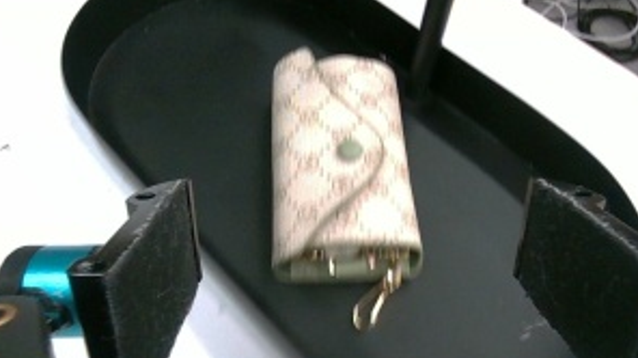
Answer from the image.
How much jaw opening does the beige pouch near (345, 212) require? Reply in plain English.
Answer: The beige pouch near (345, 212) has a width of 5.6 centimetres.
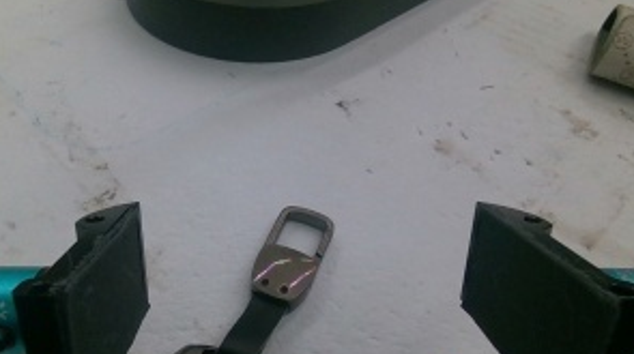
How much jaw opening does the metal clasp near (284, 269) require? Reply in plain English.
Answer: The metal clasp near (284, 269) has a width of 2.0 centimetres.
